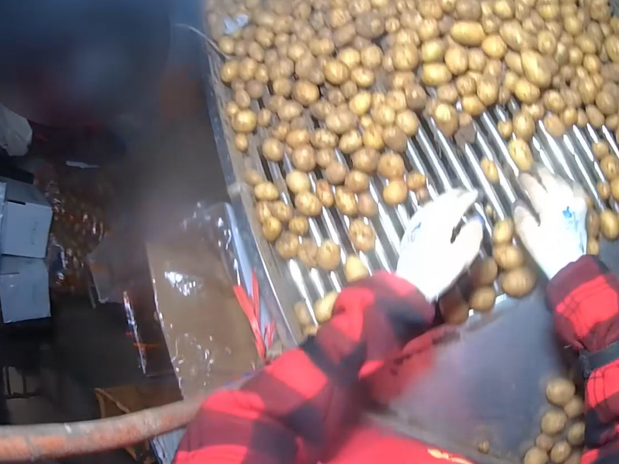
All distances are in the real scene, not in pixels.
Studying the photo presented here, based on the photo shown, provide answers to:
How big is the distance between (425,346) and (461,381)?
0.297 feet

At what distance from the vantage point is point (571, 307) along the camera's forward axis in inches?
11.48

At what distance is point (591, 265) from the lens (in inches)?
11.46

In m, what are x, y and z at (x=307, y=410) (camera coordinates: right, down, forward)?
(-0.010, 0.174, 0.307)

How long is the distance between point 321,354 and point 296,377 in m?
0.036

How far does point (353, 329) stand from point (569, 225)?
0.293 meters

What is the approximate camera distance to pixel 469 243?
14.39 inches

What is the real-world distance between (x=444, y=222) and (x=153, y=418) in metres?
0.379

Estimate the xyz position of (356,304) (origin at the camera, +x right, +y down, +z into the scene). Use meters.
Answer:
(0.047, 0.075, 0.348)

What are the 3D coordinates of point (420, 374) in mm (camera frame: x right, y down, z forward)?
(176, 243, 523)

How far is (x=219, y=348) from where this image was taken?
29.56 inches

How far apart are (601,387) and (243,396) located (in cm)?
35.6

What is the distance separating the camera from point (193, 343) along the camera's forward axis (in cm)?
72.0

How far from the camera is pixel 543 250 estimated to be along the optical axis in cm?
35.0

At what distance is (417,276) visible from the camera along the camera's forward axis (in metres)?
0.382

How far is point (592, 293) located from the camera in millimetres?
276

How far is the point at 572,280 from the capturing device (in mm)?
303
